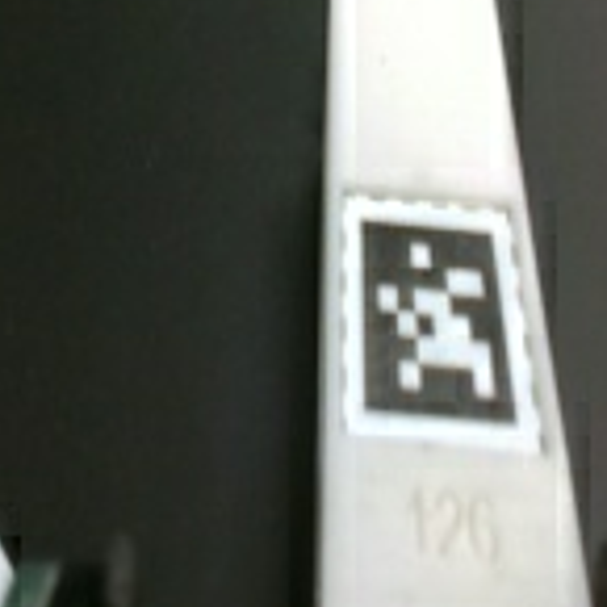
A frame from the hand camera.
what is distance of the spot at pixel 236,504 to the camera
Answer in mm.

Its depth is about 113 mm.

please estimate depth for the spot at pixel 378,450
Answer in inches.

3.0 in.

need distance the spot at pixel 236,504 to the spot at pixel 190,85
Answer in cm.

Around 6.6 cm.

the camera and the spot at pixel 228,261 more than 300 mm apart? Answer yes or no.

No.

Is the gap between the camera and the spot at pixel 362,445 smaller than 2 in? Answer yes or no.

No.

